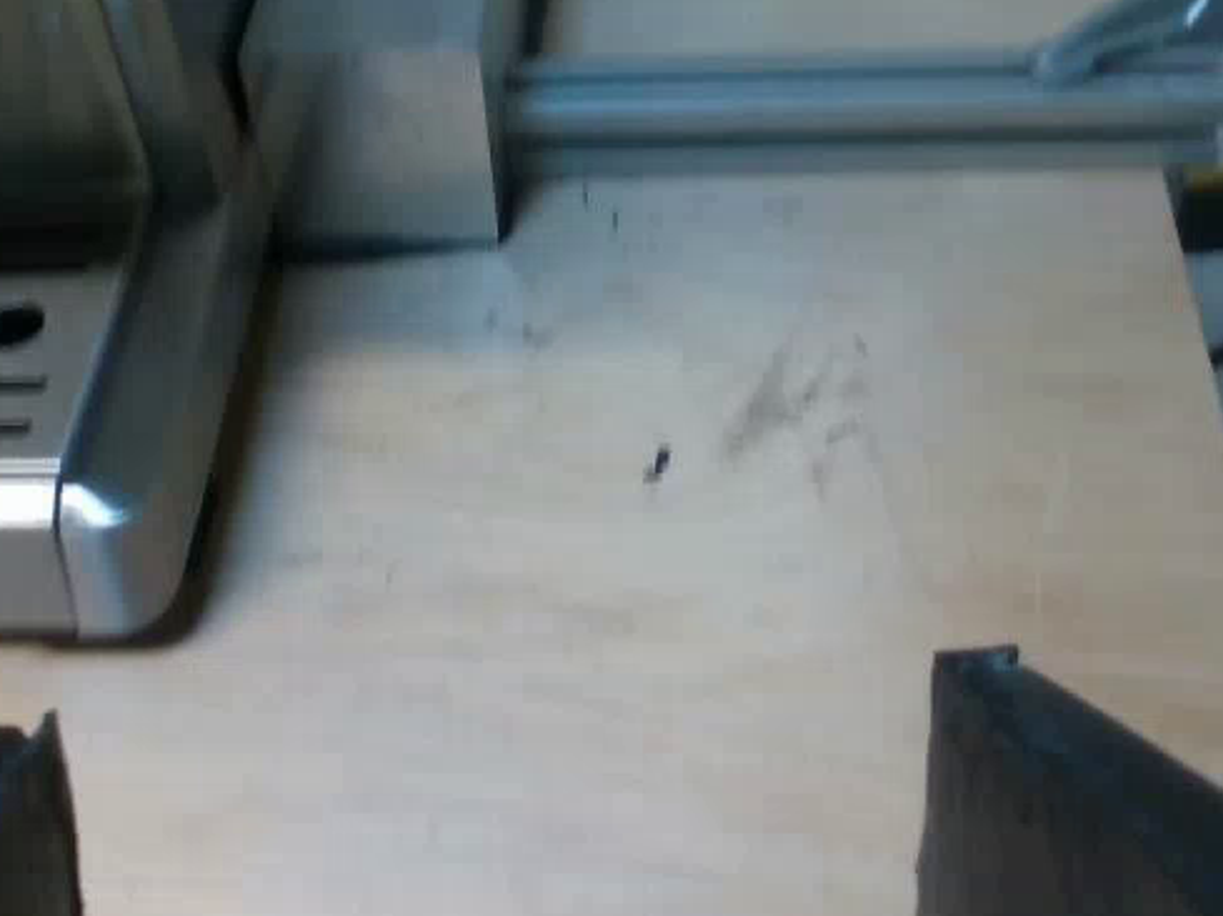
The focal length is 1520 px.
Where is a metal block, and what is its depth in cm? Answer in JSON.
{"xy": [383, 33], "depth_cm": 47.5}
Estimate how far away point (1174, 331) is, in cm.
46.4
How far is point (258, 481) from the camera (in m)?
0.47
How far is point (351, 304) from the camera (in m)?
0.51
